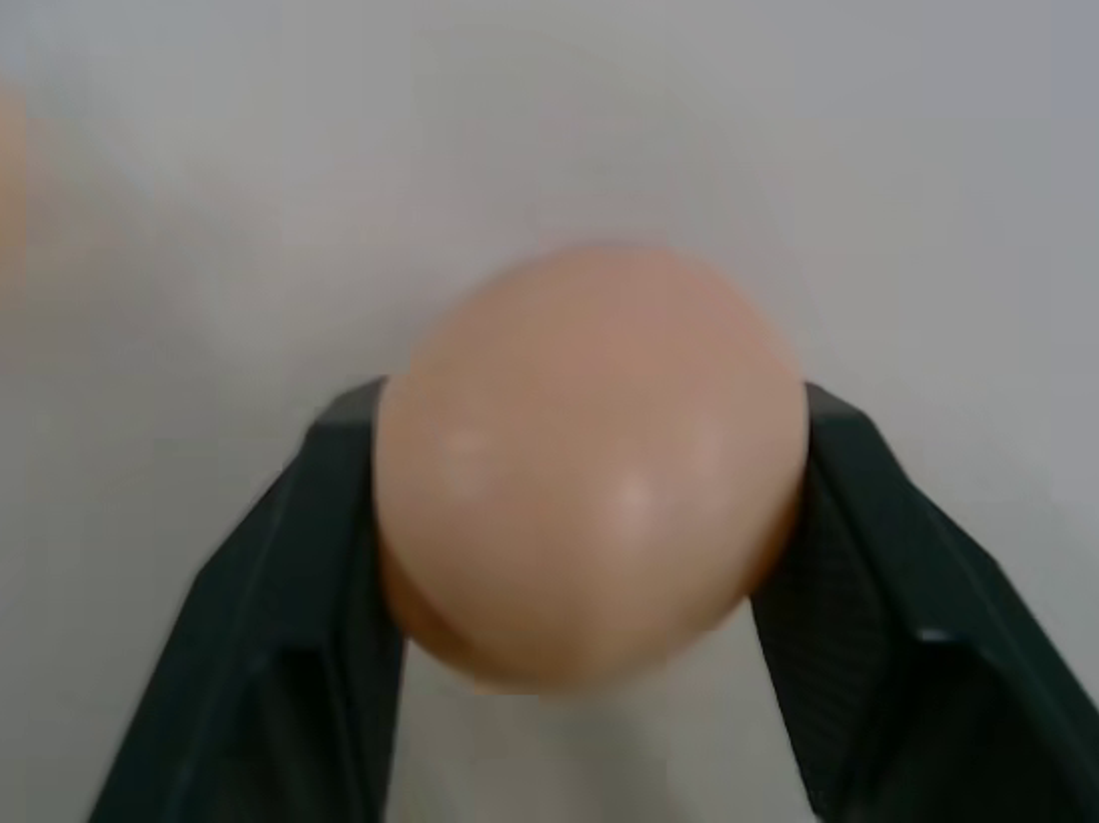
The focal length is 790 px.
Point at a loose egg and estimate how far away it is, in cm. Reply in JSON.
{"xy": [591, 463], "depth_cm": 6.2}
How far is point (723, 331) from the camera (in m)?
0.071
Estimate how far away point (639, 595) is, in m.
0.063
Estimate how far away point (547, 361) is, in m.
0.065
